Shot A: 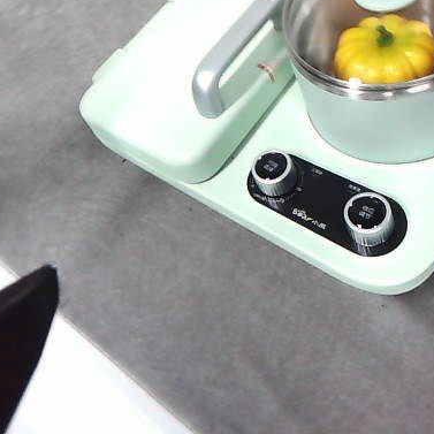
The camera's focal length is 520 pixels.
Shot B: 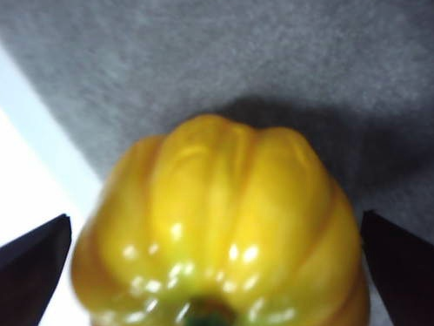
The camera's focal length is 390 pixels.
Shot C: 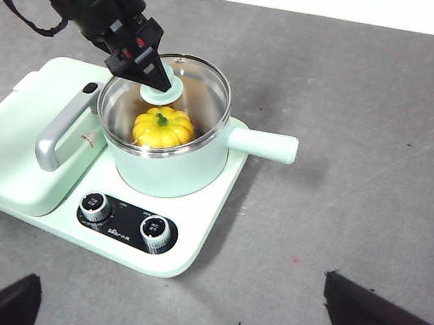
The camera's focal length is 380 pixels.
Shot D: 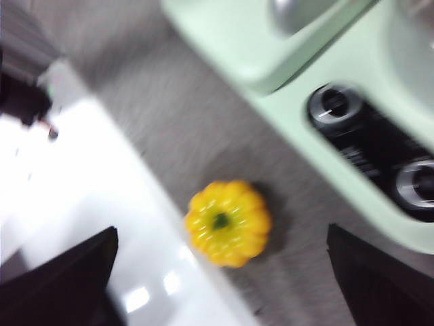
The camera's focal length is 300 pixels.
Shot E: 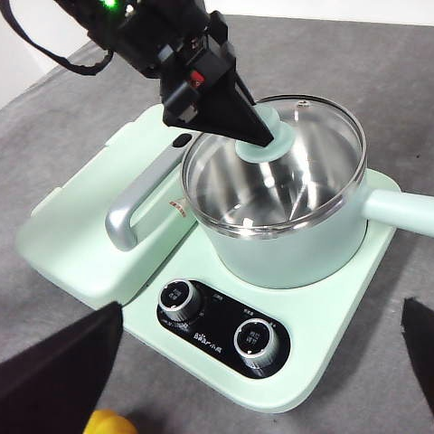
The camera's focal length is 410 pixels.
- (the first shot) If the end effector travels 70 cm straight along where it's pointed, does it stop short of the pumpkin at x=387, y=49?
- no
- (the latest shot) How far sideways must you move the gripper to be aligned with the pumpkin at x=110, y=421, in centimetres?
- The side offset from the fingertips to the pumpkin at x=110, y=421 works out to 12.5 cm left.
